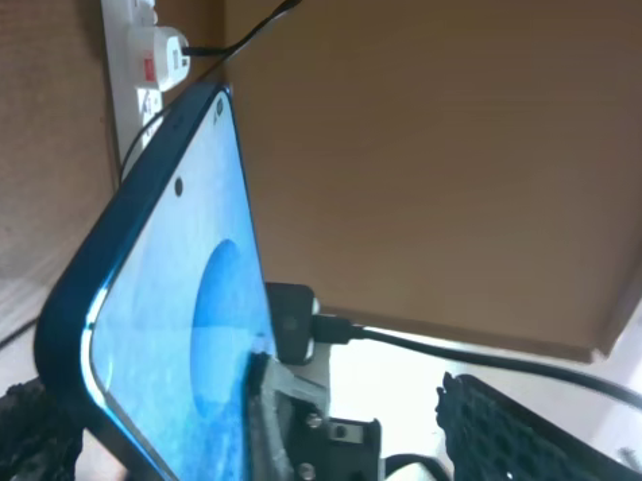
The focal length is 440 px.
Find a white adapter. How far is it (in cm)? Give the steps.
Position in the image: (159, 63)
Edges: (158, 27), (158, 89)
Apparent span = 89 - 27 = 62 px
Real span ≈ 4.8 cm
Distance = focal length * real span / apparent span = 440 * 4.8 / 62 = 34.1 cm
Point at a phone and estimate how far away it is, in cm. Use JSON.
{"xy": [151, 332], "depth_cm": 7.2}
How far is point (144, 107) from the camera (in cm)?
39.3
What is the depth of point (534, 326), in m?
0.88
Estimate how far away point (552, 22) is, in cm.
63.8
